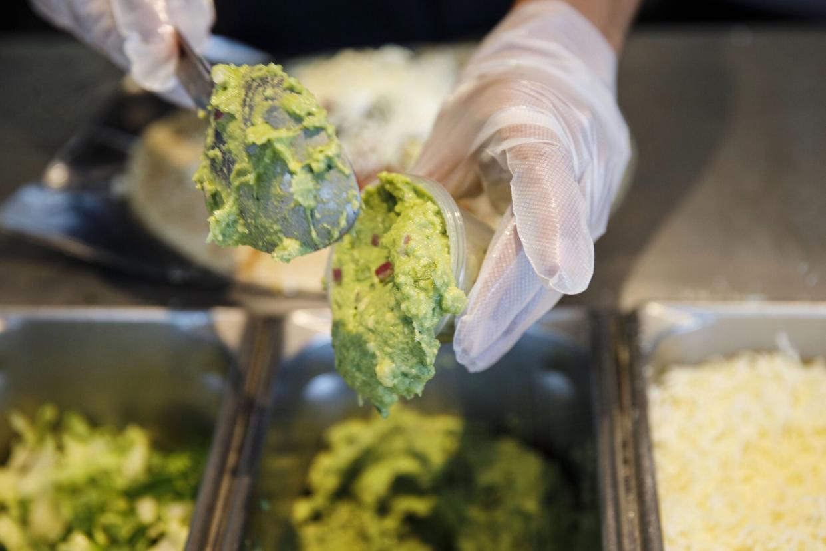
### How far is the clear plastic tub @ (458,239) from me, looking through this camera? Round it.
17 in

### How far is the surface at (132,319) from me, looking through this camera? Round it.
23 in

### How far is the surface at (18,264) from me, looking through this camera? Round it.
25 in

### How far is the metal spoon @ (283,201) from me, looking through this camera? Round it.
16 in

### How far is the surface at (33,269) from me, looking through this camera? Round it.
25 in

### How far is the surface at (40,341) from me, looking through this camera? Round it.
23 in

